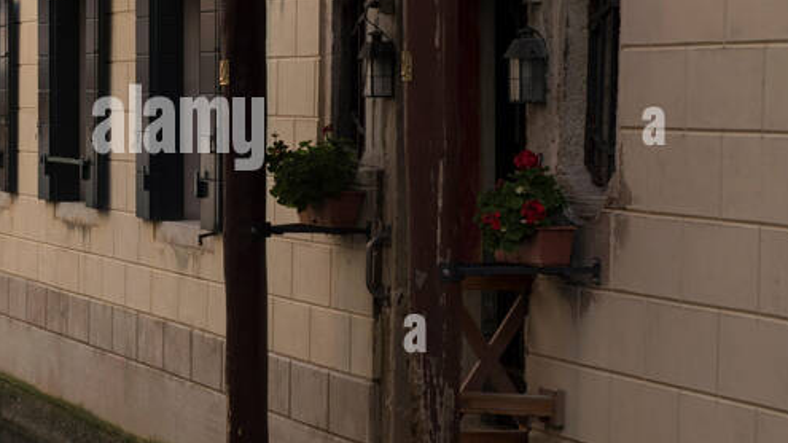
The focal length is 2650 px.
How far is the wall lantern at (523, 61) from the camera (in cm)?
980.5
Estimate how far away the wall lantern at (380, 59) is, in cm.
1156.2
